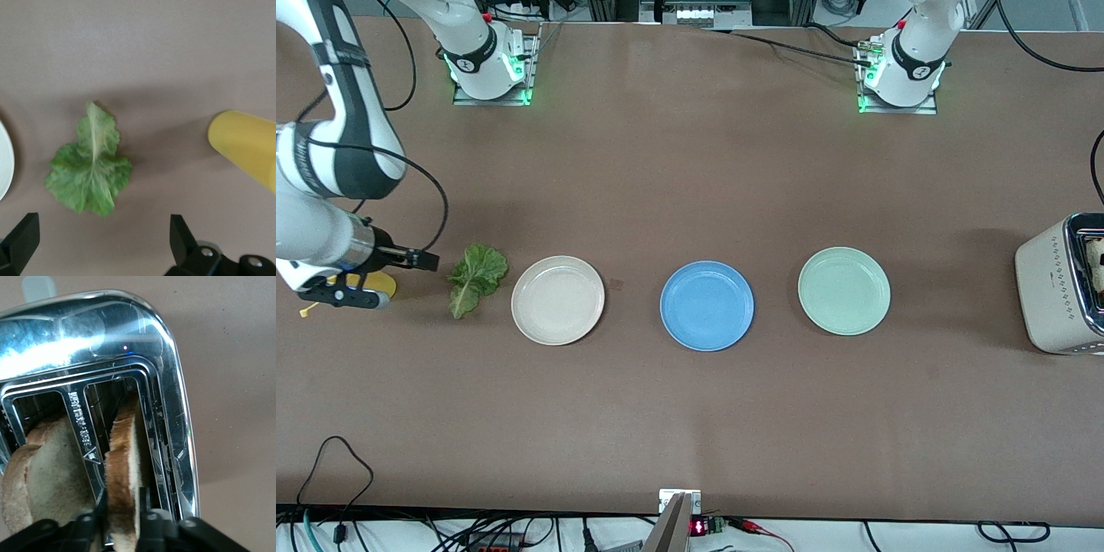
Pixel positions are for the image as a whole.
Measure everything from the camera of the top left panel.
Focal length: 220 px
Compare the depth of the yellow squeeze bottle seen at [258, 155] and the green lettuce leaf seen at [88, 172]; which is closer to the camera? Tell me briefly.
Should be the yellow squeeze bottle.
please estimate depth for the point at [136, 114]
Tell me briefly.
12.4 inches or so.
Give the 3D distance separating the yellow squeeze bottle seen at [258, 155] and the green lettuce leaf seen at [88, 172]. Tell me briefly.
Estimated: 8.3 inches.
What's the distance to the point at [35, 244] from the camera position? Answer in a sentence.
Its depth is about 5.5 inches.
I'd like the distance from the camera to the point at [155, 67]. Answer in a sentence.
The camera is 11.7 inches from the point at [155, 67].
